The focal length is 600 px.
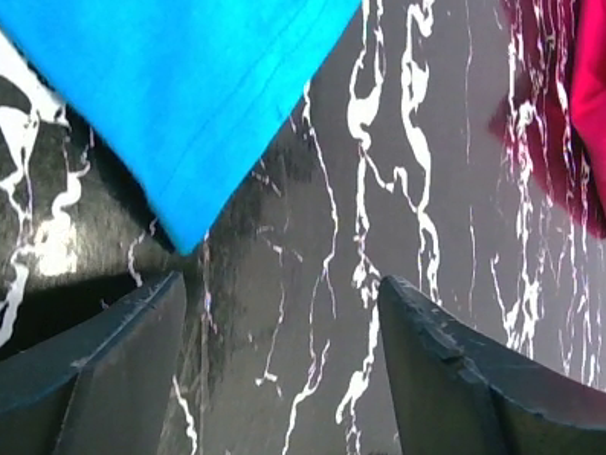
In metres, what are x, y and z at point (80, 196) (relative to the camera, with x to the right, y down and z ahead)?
(-0.050, -0.007, 0.132)

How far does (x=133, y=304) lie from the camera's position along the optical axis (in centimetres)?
11.9

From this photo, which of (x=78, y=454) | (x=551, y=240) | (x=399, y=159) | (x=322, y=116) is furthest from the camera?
(x=551, y=240)

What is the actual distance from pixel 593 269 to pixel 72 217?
0.466 meters

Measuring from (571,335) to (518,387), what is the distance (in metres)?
0.403

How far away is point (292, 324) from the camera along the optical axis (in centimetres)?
19.1

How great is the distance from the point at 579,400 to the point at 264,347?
0.381 feet

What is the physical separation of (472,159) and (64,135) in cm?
22.1

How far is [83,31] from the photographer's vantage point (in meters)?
0.130

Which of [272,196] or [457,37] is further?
[457,37]

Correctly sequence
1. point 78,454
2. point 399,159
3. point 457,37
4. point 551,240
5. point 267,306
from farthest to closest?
point 551,240 > point 457,37 > point 399,159 > point 267,306 > point 78,454

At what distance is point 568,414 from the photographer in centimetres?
6.8

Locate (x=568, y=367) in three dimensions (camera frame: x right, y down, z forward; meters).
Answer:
(0.194, 0.102, 0.440)

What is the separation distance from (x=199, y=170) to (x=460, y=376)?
9.2 centimetres

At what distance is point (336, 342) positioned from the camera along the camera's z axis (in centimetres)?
21.0

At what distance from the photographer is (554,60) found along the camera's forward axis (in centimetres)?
41.1

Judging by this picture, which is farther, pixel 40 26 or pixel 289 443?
pixel 289 443

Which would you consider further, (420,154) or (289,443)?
(420,154)

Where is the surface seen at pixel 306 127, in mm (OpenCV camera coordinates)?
(1, -33, 196)

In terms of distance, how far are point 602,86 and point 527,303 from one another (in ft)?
0.596

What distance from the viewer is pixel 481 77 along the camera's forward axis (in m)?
0.311

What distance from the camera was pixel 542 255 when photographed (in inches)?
15.40

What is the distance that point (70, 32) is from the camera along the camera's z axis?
12.8 cm
